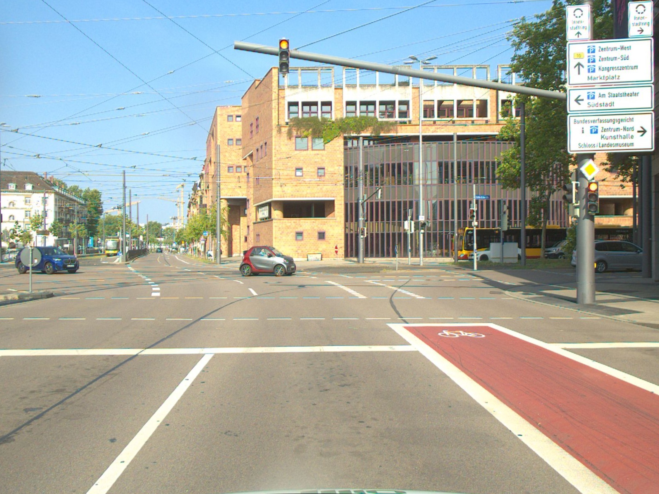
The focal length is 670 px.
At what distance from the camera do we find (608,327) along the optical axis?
42.8 ft

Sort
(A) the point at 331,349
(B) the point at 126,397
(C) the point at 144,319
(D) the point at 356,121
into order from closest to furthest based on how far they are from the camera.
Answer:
1. (B) the point at 126,397
2. (A) the point at 331,349
3. (C) the point at 144,319
4. (D) the point at 356,121

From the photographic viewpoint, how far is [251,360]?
877 centimetres

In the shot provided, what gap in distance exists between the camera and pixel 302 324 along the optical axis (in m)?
13.0

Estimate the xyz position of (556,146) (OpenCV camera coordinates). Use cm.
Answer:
(1248, -529, 3682)

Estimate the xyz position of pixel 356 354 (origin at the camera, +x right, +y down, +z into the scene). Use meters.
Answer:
(0.37, 1.44, 9.35)

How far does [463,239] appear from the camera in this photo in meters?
56.8

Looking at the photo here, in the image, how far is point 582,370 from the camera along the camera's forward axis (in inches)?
327

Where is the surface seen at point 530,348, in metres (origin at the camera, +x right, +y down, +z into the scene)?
(3.01, 1.46, 10.05)

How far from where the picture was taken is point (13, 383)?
23.4 ft

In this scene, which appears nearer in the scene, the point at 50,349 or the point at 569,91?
the point at 50,349

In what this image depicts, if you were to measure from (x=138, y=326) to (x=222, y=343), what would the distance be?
283 cm

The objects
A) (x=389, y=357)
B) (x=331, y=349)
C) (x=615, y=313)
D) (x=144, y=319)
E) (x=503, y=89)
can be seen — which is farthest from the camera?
(x=503, y=89)

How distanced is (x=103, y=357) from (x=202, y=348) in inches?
58.1

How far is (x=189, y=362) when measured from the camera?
852 centimetres

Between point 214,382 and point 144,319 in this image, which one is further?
point 144,319

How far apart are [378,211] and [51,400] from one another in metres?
65.2

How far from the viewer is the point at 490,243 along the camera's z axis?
49751mm

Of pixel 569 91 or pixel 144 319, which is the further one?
pixel 569 91

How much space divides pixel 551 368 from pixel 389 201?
62.6 meters

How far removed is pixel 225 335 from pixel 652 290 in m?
15.7

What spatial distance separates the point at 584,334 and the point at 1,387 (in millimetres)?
9240

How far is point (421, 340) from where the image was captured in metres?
10.9
